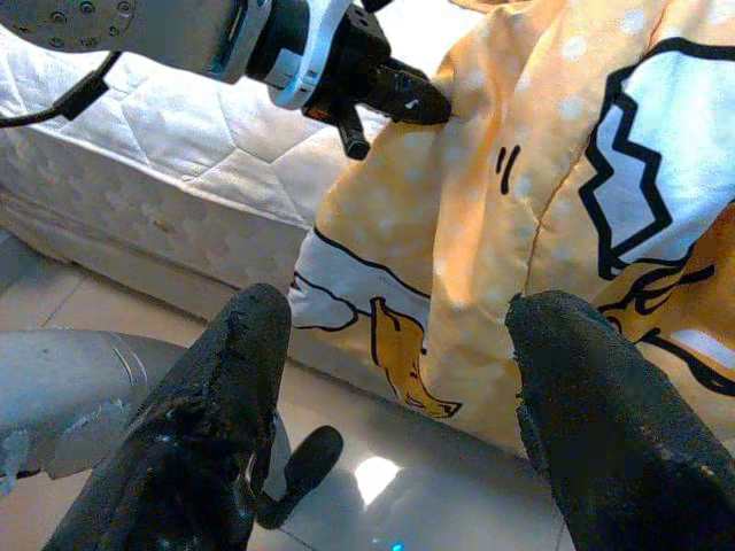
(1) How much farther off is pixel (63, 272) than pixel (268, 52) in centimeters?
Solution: ~88.9cm
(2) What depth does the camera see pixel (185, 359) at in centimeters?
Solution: ~7.3cm
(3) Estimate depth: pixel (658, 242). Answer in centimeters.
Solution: ~21.3cm
